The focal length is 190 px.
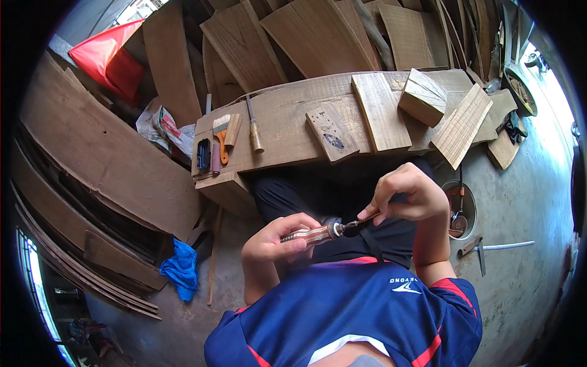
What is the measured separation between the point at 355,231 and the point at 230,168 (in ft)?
1.49

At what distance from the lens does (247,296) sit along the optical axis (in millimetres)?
372

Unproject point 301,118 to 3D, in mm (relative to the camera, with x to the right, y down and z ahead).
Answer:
(14, -226, 568)

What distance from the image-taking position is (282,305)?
9.26 inches

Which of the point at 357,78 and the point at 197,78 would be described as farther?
the point at 197,78

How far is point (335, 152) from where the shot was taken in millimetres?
497

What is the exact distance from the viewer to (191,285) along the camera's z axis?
79.7cm

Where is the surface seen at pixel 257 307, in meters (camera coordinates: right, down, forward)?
(-0.060, 0.179, 0.240)

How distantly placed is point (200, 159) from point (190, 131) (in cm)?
31.5

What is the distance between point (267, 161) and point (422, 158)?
56.1 cm

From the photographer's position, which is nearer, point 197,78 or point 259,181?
point 259,181

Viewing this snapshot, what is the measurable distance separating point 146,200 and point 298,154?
750mm

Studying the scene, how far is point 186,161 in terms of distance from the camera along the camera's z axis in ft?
2.95

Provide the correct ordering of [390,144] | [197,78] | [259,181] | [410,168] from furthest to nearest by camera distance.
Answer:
[197,78]
[259,181]
[390,144]
[410,168]

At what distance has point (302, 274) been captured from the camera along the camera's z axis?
0.30m

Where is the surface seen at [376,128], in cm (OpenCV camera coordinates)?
(22.9, -17.6, 48.6)

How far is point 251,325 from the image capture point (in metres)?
0.20

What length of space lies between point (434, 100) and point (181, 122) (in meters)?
1.04

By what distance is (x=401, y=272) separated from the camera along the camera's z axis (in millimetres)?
247

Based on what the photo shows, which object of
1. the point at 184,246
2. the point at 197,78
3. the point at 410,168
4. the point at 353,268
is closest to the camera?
the point at 410,168

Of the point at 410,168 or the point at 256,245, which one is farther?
the point at 256,245

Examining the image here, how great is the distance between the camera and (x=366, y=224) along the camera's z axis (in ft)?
1.78

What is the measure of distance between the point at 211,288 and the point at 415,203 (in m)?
1.03
